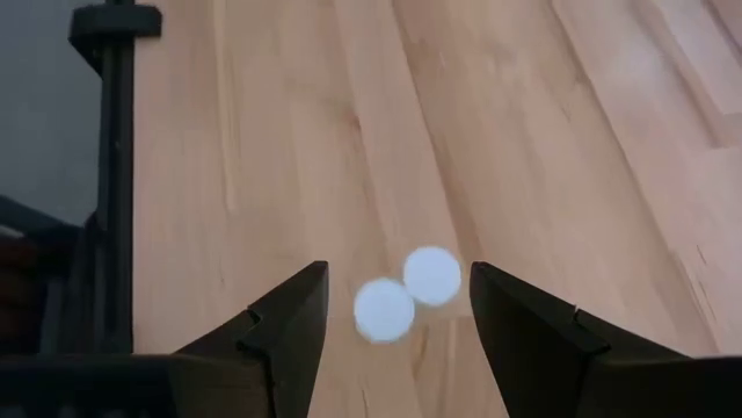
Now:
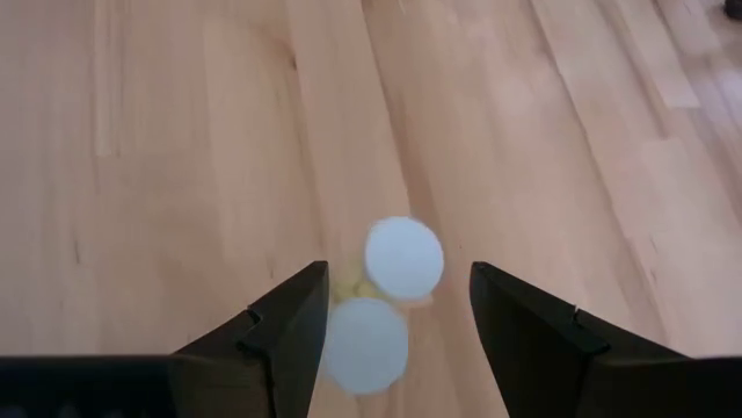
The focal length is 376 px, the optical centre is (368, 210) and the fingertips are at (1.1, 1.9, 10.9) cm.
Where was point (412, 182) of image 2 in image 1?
[457, 215]
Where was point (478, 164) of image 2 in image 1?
[516, 194]
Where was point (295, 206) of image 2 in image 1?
[364, 239]
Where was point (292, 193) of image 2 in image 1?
[361, 229]
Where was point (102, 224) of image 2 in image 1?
[235, 258]
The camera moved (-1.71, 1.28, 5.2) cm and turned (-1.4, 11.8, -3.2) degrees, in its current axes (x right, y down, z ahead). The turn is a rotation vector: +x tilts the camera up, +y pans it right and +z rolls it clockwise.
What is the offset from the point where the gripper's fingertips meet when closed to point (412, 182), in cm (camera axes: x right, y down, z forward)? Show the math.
Match in image 1: (457, 215)
Lens distortion: small
Without the rotation = (457, 215) rotated by (1.4, -11.8, 3.2) degrees = (378, 208)
Disparity in x = 378 - 412 = -34 px
Pixels from centre = 378 - 368 = 10 px
Depth = (focal length * move right - pixels from centre * move ahead) / disparity = (376 * (-1.71) - 10 * 5.2) / (-34) = (-642.96 - 52) / (-34) = -694.96 / (-34) = 20.4 cm
Right of the camera = (x - centre x) * depth / focal length = (412 - 368) * 20.4 / 376 = 2.4 cm
Down from the camera = (y - centre y) * depth / focal length = (182 - 210) * 20.4 / 376 = -1.5 cm
From the fingertips = (right, down, depth) - fingertips = (2.4, -1.5, 20.4) - (1.1, 1.9, 10.9) = (1.3, -3.4, 9.5) cm
Would closing now pinch that exact spot? no
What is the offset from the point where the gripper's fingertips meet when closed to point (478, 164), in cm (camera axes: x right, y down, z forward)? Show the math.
Match in image 1: (516, 194)
Lens distortion: small
Without the rotation = (516, 194) rotated by (1.4, -11.8, 3.2) degrees = (433, 192)
Disparity in x = 433 - 478 = -45 px
Pixels from centre = 433 - 368 = 65 px
Depth = (focal length * move right - pixels from centre * move ahead) / disparity = (376 * (-1.71) - 65 * 5.2) / (-45) = (-642.96 - 338) / (-45) = -980.96 / (-45) = 21.8 cm
Right of the camera = (x - centre x) * depth / focal length = (478 - 368) * 21.8 / 376 = 6.4 cm
Down from the camera = (y - centre y) * depth / focal length = (164 - 210) * 21.8 / 376 = -2.7 cm
From the fingertips = (right, down, depth) - fingertips = (6.4, -2.7, 21.8) - (1.1, 1.9, 10.9) = (5.3, -4.6, 10.9) cm
Would closing now pinch that exact spot? no
